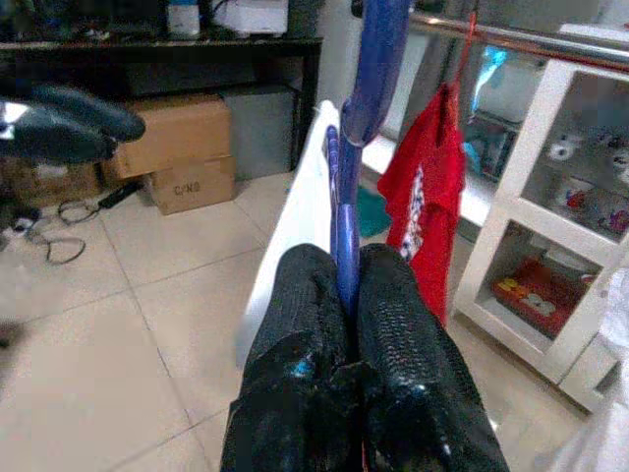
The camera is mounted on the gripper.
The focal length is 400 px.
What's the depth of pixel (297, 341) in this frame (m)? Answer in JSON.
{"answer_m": 0.062}
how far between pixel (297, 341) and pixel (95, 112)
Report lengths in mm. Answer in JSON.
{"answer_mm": 198}
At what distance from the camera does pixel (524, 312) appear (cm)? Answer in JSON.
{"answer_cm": 113.9}
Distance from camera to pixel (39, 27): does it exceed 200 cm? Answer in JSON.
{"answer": false}
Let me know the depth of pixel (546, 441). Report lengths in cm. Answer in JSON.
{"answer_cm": 92.6}
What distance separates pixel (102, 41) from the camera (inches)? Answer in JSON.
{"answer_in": 49.8}
